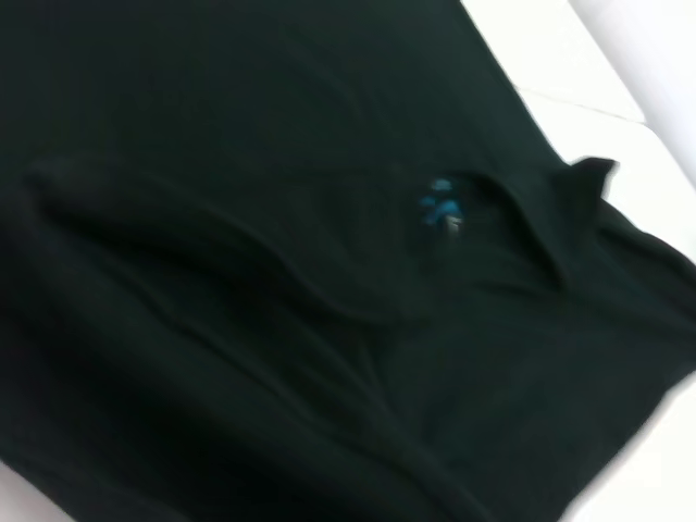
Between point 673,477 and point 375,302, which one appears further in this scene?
point 673,477

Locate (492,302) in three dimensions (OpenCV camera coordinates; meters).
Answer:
(0.085, 0.021, 0.374)

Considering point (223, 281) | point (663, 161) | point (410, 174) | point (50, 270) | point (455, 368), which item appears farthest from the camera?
point (663, 161)

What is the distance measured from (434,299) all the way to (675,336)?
0.857 ft

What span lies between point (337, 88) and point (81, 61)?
15.9 cm

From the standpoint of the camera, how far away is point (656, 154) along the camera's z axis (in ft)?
2.543

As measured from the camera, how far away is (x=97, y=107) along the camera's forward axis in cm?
26.6

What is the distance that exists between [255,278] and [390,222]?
111 millimetres

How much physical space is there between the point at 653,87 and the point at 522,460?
71.2 centimetres

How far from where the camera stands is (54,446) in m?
0.192

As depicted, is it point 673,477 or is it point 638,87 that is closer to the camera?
point 673,477

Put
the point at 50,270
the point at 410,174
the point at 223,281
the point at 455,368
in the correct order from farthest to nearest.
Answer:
the point at 410,174
the point at 455,368
the point at 223,281
the point at 50,270

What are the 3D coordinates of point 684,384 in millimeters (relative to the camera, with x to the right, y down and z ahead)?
(244, 85, 474)

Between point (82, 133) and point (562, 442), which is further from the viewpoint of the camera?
point (562, 442)

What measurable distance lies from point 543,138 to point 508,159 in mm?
82

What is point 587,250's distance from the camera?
19.18 inches

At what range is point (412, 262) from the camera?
346mm

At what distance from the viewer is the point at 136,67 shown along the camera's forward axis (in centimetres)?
29.1

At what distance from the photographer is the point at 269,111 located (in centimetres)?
33.7

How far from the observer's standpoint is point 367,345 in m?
0.289

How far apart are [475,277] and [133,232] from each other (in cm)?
20.4

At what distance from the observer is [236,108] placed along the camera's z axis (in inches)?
12.65

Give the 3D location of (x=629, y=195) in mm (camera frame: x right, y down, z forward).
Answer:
(274, -66, 635)
